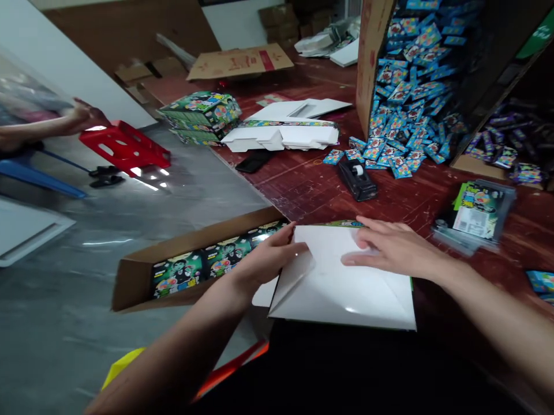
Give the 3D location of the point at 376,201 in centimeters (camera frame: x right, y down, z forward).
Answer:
(26.7, -2.1, 45.0)

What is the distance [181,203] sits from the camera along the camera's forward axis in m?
1.710

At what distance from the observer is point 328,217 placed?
1.510ft

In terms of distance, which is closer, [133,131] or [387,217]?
[387,217]

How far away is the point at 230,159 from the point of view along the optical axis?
73.3 cm

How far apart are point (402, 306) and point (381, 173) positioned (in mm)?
446

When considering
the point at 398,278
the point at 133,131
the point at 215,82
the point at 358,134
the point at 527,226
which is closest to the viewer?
the point at 398,278

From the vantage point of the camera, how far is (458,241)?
323 millimetres

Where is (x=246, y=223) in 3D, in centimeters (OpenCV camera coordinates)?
(-12.2, 8.6, 82.1)

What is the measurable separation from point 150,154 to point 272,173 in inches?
71.81

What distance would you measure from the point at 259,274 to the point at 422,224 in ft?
1.277

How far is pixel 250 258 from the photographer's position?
0.274m

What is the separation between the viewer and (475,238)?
306mm

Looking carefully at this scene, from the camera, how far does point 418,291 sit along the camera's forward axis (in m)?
0.305

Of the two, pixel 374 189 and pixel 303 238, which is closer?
pixel 303 238

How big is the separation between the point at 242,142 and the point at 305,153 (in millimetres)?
221

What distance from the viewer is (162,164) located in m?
2.054

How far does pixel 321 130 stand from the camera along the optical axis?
22.74 inches

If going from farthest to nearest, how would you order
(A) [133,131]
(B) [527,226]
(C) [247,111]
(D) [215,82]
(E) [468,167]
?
1. (A) [133,131]
2. (D) [215,82]
3. (C) [247,111]
4. (E) [468,167]
5. (B) [527,226]

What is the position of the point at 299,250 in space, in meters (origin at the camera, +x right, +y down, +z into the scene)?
(0.037, 0.091, 0.295)

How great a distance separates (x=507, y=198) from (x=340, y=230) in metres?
0.438

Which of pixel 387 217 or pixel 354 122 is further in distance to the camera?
pixel 354 122

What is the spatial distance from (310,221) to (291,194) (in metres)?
0.136
